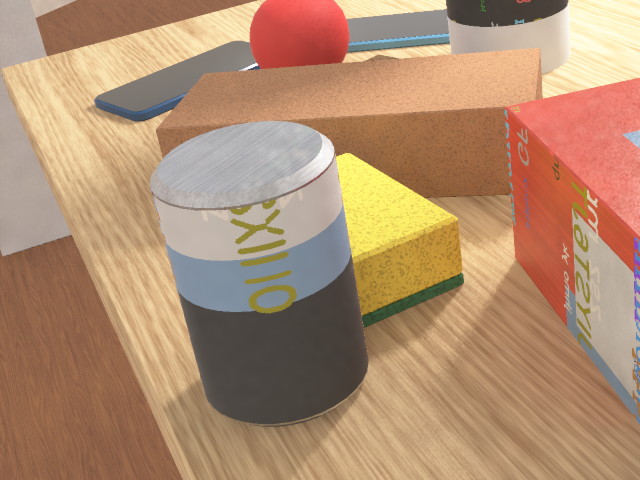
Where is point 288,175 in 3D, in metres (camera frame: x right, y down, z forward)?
(-0.012, -0.024, 0.371)

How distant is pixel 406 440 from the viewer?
0.40m

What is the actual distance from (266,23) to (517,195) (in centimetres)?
32.7

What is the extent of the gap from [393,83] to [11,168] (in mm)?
2000

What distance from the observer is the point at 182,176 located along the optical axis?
0.39 metres

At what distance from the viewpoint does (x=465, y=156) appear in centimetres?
56.0

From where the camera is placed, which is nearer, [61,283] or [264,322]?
[264,322]

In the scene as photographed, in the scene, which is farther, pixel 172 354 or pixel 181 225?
pixel 172 354

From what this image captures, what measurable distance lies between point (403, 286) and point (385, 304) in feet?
0.04

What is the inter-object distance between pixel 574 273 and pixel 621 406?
5.8 centimetres

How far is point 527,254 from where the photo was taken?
1.582 ft

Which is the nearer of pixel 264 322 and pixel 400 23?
pixel 264 322

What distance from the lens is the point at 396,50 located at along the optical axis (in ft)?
2.68

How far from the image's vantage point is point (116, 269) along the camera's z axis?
562mm

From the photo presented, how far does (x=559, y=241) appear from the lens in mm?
431

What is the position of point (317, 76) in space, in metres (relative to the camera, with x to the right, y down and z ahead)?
(-0.002, -0.103, 0.630)

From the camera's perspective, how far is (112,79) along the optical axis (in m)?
0.87

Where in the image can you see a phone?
[173, 82]
